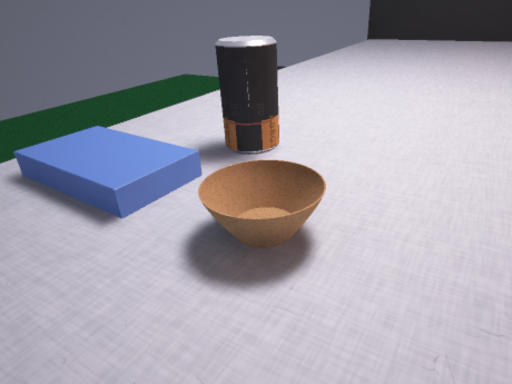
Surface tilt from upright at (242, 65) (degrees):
0°
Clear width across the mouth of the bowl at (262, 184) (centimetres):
9.0 centimetres
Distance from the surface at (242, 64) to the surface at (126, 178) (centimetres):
16.3 centimetres
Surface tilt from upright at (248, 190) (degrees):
32°
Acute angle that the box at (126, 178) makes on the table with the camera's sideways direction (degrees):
36°
